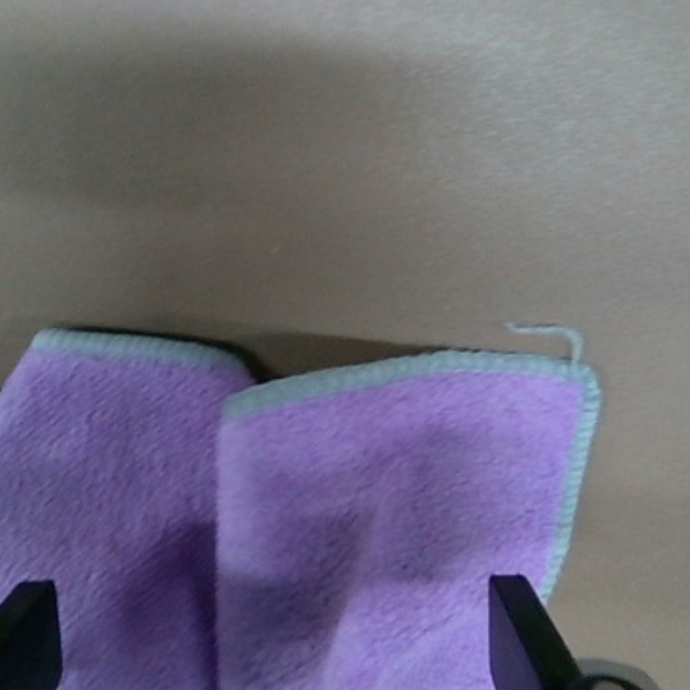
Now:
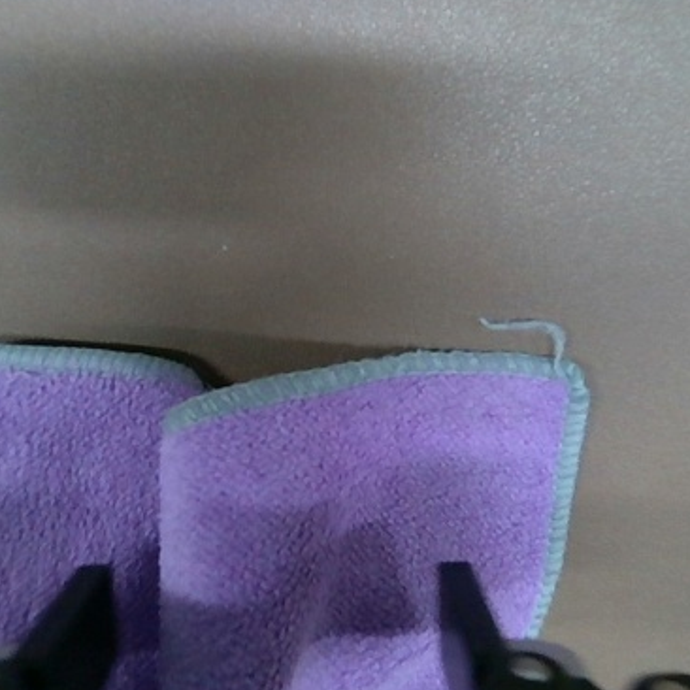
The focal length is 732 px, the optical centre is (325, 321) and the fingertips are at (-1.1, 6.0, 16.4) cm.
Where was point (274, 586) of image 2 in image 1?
[325, 559]
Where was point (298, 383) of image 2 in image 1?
[348, 376]
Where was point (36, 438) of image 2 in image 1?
[96, 418]
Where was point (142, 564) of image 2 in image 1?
[192, 536]
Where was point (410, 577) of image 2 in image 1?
[435, 556]
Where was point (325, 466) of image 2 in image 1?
[369, 453]
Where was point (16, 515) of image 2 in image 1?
[75, 489]
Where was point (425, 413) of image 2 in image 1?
[453, 407]
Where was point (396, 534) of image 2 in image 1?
[424, 516]
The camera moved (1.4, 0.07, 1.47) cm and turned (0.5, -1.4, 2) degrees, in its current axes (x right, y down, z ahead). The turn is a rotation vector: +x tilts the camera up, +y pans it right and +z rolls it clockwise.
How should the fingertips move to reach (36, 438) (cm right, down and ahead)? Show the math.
Match in image 1: (96, 418)
Lens distortion: small
With the camera's turn undone = (96, 418) rotated by (-0.5, 1.4, -2) degrees = (119, 431)
Shift in x = 119 − 36 = 83 px
Pixels from centre = 119 − 325 = -206 px
Depth = (focal length × move right − pixels from centre × move ahead) / shift = (732 × 1.4 − (-206) × 1.47) / 83 = (1024.8 − (-302.82)) / 83 = 1327.62 / 83 = 16.0 cm
Right of the camera = (x − centre x) × depth / focal length = (36 − 325) × 16.0 / 732 = -6.3 cm
Down from the camera = (y − centre y) × depth / focal length = (438 − 321) × 16.0 / 732 = 2.6 cm
From the fingertips = (right, down, depth) − fingertips = (-6.3, 2.6, 16.0) − (-1.1, 6.0, 16.4) = (-5.2, -3.4, -0.4) cm
Is that point where the fingertips would close? no
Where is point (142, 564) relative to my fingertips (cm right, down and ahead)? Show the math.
Match in image 1: (192, 536)
Lens distortion: small
With the camera's turn undone = (192, 536) rotated by (-0.5, 1.4, -2) degrees = (218, 546)
Shift in x = 218 − 142 = 76 px
Pixels from centre = 218 − 325 = -107 px
Depth = (focal length × move right − pixels from centre × move ahead) / shift = (732 × 1.4 − (-107) × 1.47) / 76 = (1024.8 − (-157.29)) / 76 = 1182.09 / 76 = 15.6 cm
Right of the camera = (x − centre x) × depth / focal length = (142 − 325) × 15.6 / 732 = -3.9 cm
Down from the camera = (y − centre y) × depth / focal length = (564 − 321) × 15.6 / 732 = 5.2 cm
From the fingertips = (right, down, depth) − fingertips = (-3.9, 5.2, 15.6) − (-1.1, 6.0, 16.4) = (-2.8, -0.8, -0.8) cm
Is that point where the fingertips would close? maybe
